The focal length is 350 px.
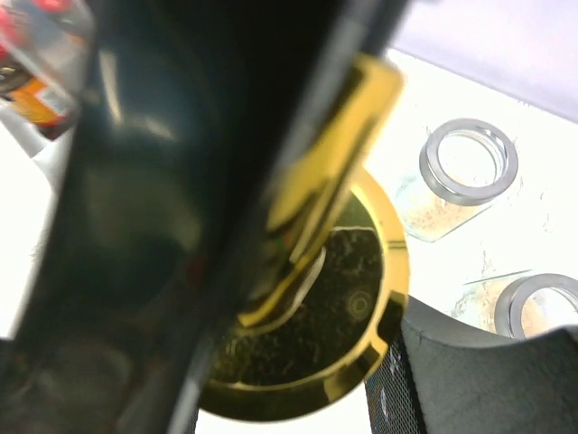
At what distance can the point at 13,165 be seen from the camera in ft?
1.304

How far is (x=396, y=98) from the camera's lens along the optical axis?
0.399m

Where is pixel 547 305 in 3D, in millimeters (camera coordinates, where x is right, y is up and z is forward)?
(247, -83, 330)

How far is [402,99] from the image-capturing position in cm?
39.9

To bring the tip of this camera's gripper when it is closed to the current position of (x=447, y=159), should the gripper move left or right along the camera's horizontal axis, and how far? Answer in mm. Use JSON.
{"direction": "right", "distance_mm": 123}

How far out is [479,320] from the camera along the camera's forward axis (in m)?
0.330

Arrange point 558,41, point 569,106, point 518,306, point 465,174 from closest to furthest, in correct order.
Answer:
point 518,306, point 465,174, point 558,41, point 569,106

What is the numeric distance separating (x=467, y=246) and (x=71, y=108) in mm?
424

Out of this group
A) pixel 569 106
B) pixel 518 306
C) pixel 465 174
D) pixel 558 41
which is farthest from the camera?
pixel 569 106

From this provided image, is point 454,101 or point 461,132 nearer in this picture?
point 461,132

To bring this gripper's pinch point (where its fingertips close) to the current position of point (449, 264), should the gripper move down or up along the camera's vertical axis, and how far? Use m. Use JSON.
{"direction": "down", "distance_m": 0.025}

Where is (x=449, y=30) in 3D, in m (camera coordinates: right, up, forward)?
(0.176, 0.204, 0.379)

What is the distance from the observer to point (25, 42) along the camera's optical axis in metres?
0.289

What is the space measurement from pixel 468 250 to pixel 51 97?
0.430 meters

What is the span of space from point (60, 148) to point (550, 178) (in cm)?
51.7

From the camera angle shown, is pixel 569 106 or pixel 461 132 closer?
pixel 461 132

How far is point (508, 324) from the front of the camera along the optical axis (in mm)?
233

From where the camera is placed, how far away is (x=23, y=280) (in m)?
0.360

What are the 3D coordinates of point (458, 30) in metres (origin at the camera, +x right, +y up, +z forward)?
(0.183, 0.201, 0.375)

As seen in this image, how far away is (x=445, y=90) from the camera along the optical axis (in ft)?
1.304

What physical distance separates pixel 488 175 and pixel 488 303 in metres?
0.140

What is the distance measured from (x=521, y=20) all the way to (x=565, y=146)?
5.54 inches

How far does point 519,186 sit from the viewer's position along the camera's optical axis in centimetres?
36.4

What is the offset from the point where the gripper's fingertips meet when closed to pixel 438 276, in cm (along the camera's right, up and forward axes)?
(14.9, -3.6, 19.4)

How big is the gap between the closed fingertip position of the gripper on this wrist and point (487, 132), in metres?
0.215

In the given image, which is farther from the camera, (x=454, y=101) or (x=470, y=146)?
(x=454, y=101)

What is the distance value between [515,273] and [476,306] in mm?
52
